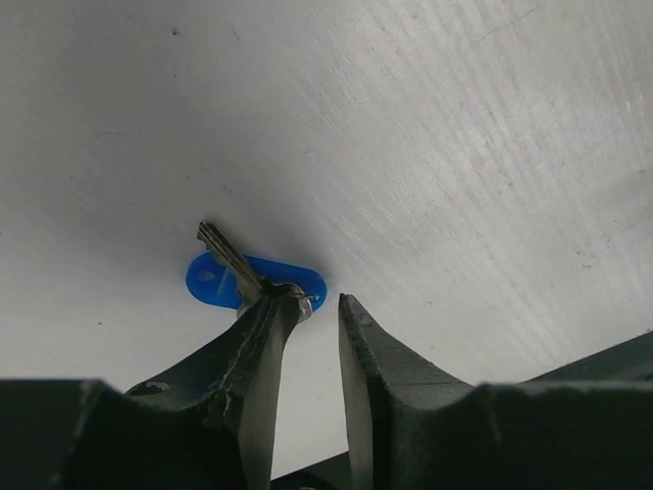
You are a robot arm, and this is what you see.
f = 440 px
Q: Checking: how far is the spot at pixel (111, 371) from my camera right now?
Options: 176 millimeters | 90 millimeters | 342 millimeters | 665 millimeters
A: 176 millimeters
Q: From the camera's viewpoint, is the spot at pixel (110, 199) closer in than the spot at pixel (128, 299)?
Options: Yes | No
A: Yes
Q: Between the spot at pixel (328, 290) and the spot at pixel (626, 356), what's the distance?
Options: 112 millimeters | 164 millimeters
A: 164 millimeters
